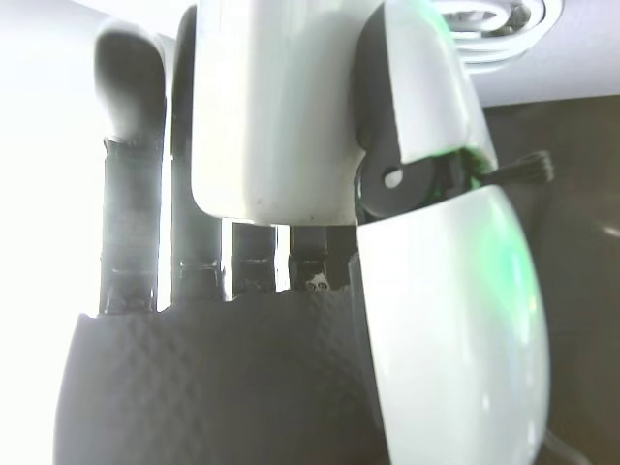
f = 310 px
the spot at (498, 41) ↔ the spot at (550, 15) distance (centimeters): 3
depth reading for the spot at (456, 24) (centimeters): 21
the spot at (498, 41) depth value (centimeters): 21
